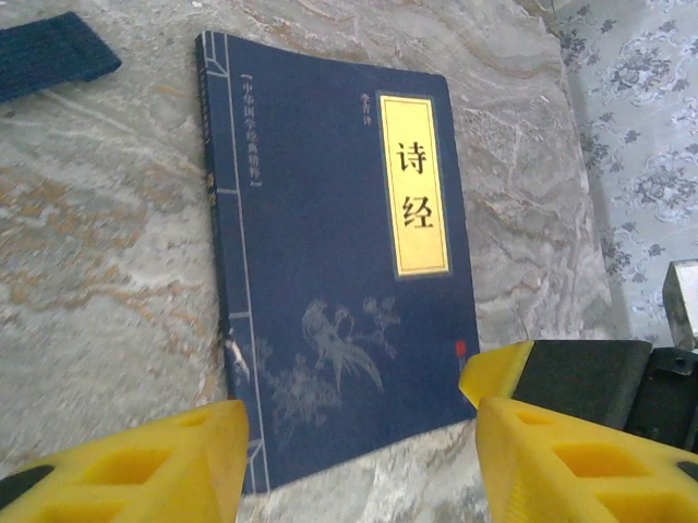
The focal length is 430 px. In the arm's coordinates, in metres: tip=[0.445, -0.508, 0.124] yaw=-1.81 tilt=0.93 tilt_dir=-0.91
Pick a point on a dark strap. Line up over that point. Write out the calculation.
Dark strap: at (47, 53)
Spot straight below the gripper: (199, 392)
Gap right in the image ≈ -0.064 m
Gap up in the image ≈ 0.116 m
Image right, in the arm's axes = (cos(yaw), sin(yaw)) = (cos(-1.81), sin(-1.81)) = (-0.237, -0.972)
Image up, in the arm's axes = (-sin(yaw), cos(yaw)) = (0.972, -0.237)
Move = gap right × image right + gap up × image up = -0.064 × (-0.237, -0.972) + 0.116 × (0.972, -0.237) = (0.128, 0.035) m
New position = tip + move = (0.445, -0.508) + (0.128, 0.035) = (0.573, -0.473) m
Distance to move = √(0.128² + 0.035²) = 0.133 m
Lined up to begin with (within 0.02 m)? 0.133 ≥ 0.02, so no
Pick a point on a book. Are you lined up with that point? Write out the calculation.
Book: at (350, 327)
Spot straight below the gripper: (199, 392)
Gap right in the image ≈ 0.062 m
Gap up in the image ≈ 0.027 m
Image right, in the arm's axes = (cos(yaw), sin(yaw)) = (cos(-1.81), sin(-1.81)) = (-0.237, -0.972)
Image up, in the arm's axes = (-sin(yaw), cos(yaw)) = (0.972, -0.237)
Move = gap right × image right + gap up × image up = 0.062 × (-0.237, -0.972) + 0.027 × (0.972, -0.237) = (0.012, -0.067) m
New position = tip + move = (0.445, -0.508) + (0.012, -0.067) = (0.457, -0.575) m
Distance to move = √(0.012² + (-0.067)²) = 0.068 m
Lined up (within 0.02 m)? 0.068 ≥ 0.02, so no
